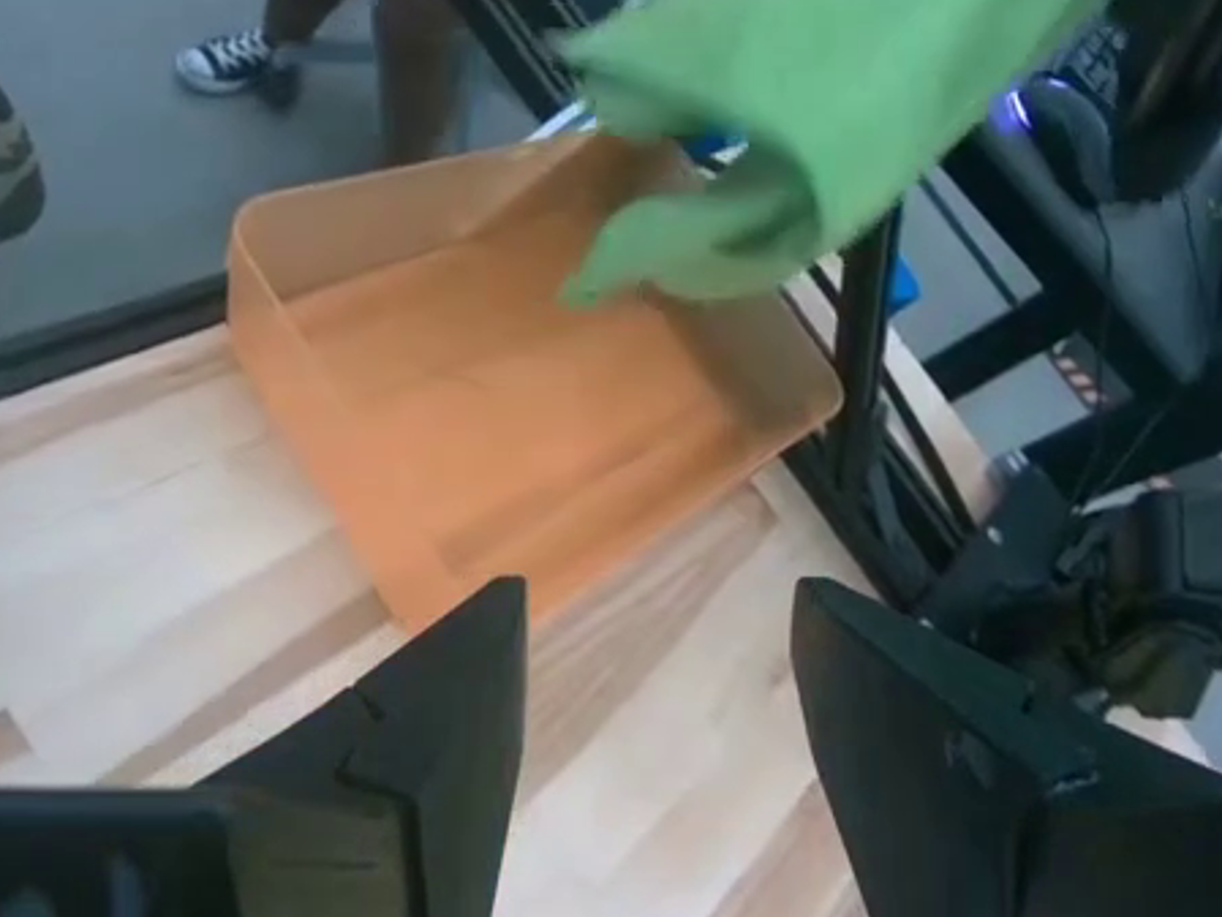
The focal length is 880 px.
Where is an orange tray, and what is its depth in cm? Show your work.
Pixel: (515, 428)
Edge pixels: (397, 168), (647, 542)
Apparent size = √((647 − 397)² + (542 − 168)²) = 450 px
Real size ≈ 20.3 cm
Distance from the camera = focal length × real size / apparent size = 880 × 20.3 / 450 = 39.7 cm
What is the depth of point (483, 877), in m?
0.08
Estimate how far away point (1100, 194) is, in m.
0.74
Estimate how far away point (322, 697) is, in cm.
32.6
